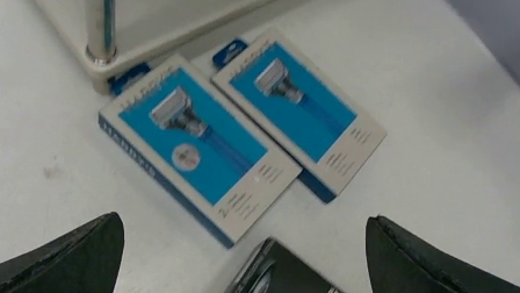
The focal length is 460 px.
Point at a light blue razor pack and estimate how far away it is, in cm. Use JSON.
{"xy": [280, 88], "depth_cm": 52.2}
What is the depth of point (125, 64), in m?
0.45
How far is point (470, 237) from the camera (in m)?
0.57
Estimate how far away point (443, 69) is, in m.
0.66
